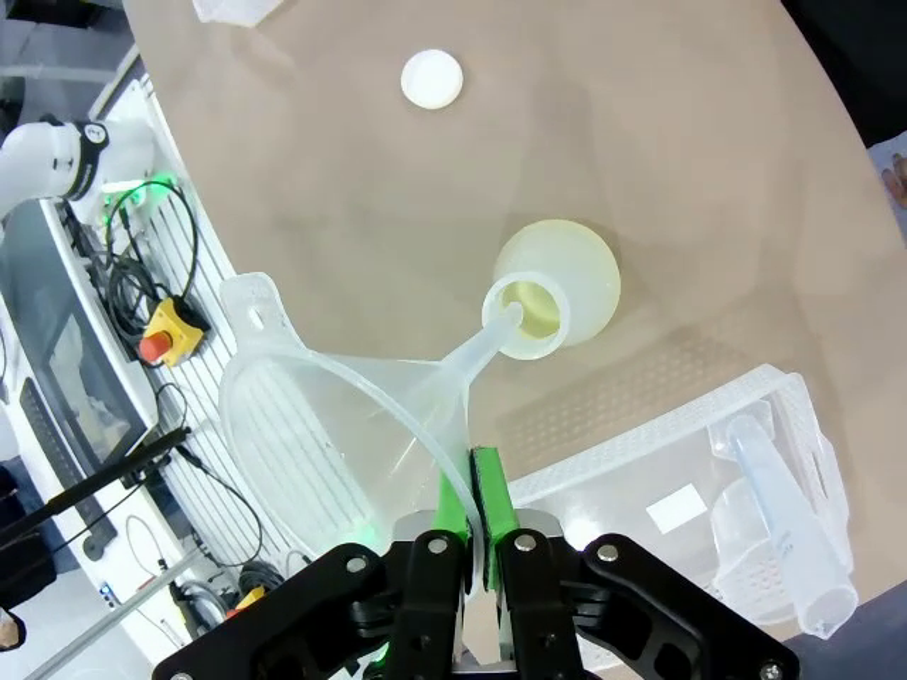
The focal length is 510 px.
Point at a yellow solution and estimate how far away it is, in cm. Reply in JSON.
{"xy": [540, 308], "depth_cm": 27.5}
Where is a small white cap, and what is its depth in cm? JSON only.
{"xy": [432, 74], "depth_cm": 40.4}
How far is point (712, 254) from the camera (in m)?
0.380
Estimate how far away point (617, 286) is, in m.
0.397
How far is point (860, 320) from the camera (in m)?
0.349
